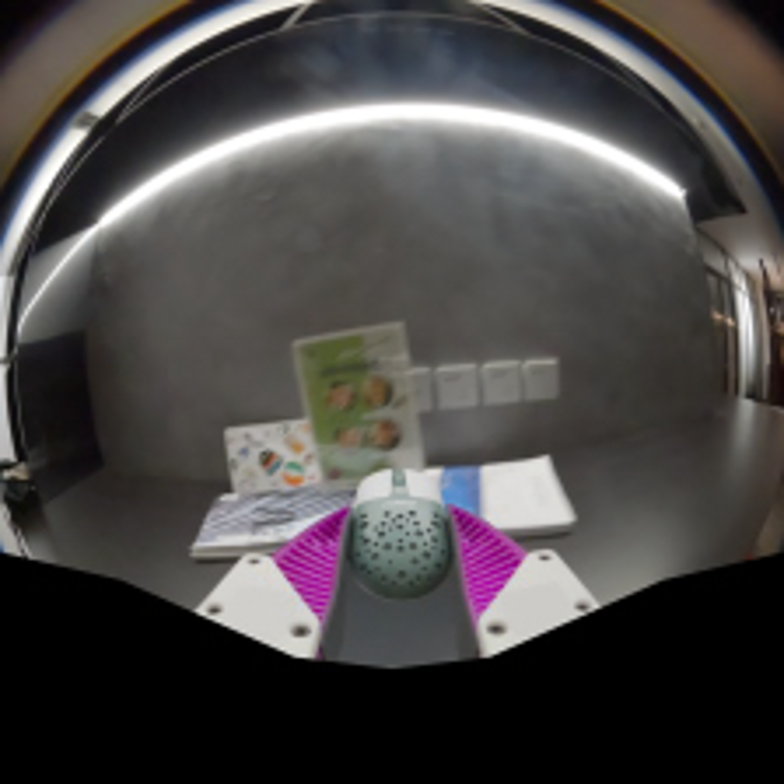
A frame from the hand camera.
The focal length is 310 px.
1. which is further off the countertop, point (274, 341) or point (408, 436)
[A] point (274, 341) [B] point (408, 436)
A
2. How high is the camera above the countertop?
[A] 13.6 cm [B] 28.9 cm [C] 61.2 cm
B
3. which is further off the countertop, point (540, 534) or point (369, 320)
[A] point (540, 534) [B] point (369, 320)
B
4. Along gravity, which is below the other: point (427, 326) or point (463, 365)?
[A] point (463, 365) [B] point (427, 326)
A
